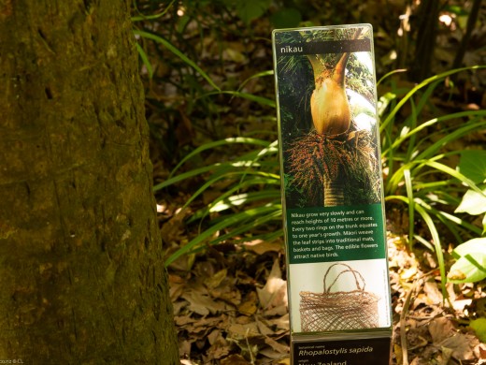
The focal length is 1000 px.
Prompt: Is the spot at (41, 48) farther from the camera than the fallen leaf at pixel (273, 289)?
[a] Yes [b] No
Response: [b]

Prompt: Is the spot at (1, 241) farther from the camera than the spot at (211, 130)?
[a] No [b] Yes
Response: [a]

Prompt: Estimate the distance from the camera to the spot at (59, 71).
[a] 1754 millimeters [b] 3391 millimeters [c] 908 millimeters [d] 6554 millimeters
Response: [c]

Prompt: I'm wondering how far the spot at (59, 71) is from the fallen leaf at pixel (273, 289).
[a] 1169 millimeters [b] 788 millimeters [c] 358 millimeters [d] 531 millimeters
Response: [d]

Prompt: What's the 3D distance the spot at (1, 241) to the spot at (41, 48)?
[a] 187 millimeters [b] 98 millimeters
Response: [a]

